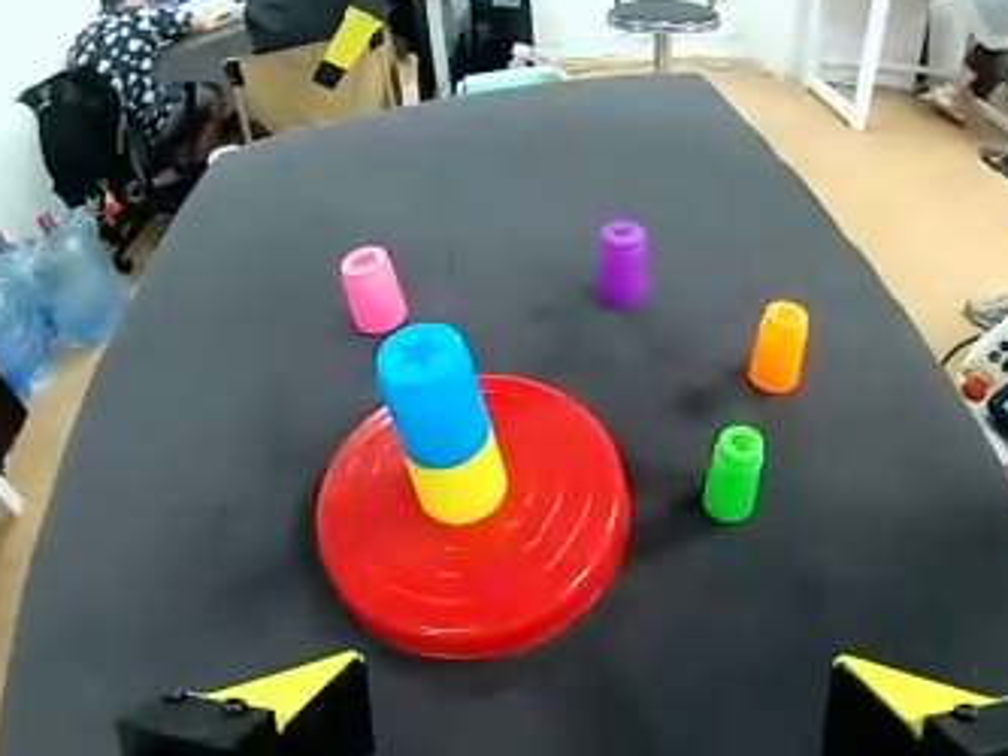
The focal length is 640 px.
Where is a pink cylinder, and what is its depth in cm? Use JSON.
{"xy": [373, 291], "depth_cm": 42.6}
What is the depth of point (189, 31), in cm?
162.5
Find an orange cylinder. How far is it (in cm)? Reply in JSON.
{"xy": [779, 358], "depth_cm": 37.9}
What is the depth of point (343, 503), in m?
0.329
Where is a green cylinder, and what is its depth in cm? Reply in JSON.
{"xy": [731, 494], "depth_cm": 32.3}
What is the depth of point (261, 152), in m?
0.718
